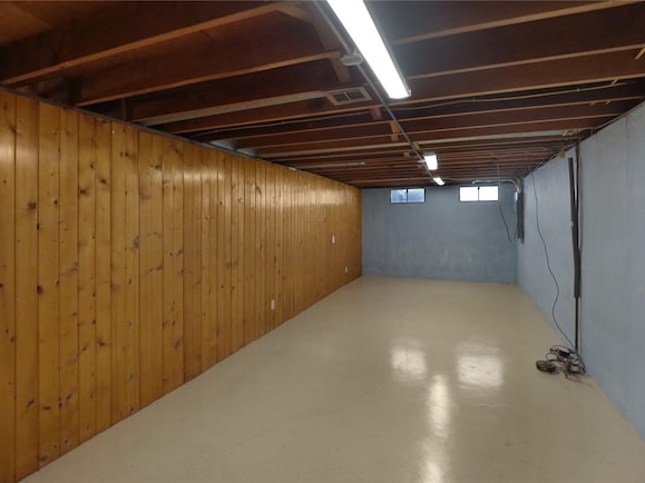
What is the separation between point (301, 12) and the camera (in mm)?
1445

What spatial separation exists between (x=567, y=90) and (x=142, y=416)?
3742 mm

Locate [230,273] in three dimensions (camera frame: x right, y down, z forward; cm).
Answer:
(-98, 34, 385)

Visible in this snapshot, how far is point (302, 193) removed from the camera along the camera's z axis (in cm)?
562

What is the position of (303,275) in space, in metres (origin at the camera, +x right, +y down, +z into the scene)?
(-0.29, 0.53, 5.68)

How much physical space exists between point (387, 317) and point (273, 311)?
1695mm

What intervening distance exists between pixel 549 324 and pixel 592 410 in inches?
91.7

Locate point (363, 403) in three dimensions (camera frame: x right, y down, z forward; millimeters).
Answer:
(321, 1261, 2820)

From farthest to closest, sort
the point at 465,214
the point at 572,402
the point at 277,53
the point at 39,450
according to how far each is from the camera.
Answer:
the point at 465,214, the point at 572,402, the point at 39,450, the point at 277,53

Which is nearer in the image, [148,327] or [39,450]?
[39,450]

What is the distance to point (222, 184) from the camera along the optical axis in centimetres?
370

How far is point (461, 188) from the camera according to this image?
8.24 m

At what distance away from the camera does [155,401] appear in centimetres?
291

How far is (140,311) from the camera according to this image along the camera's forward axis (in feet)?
9.18

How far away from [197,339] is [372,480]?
2.06 metres

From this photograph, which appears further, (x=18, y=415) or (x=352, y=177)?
(x=352, y=177)

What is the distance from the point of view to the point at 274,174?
4.76 m

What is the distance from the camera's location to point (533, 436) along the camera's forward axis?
2.34 meters

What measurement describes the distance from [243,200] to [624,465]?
372 cm

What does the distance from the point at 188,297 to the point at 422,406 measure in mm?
2166

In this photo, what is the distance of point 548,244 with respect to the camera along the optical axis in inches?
191

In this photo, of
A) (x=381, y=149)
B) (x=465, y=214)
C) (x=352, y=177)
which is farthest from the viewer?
(x=465, y=214)

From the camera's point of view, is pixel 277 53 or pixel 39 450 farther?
pixel 39 450
